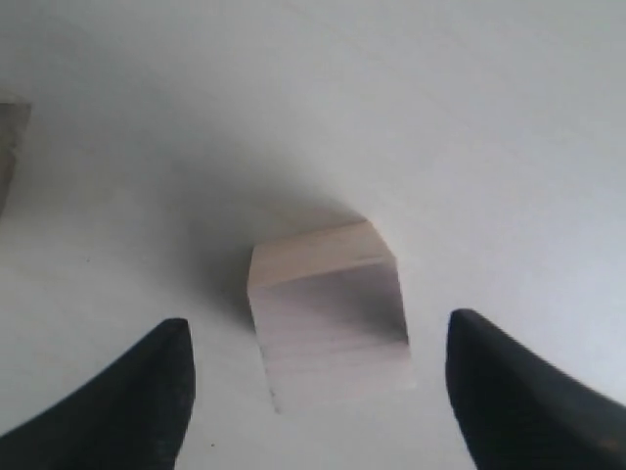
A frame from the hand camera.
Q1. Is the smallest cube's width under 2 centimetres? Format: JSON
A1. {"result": false}

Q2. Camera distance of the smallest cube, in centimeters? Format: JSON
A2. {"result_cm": 12.6}

